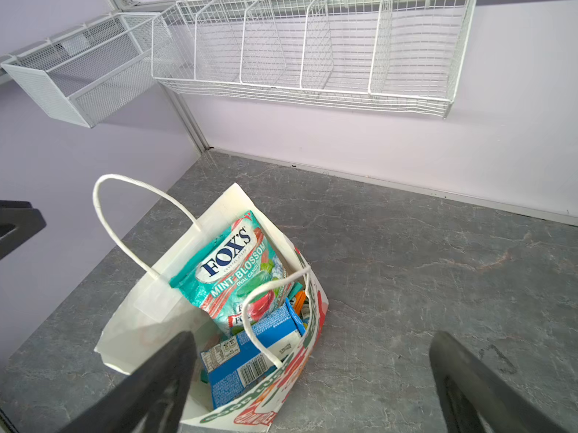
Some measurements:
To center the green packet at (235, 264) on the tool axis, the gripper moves 9 cm to the left and 12 cm down.
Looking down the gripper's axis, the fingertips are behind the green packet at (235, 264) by 19 cm.
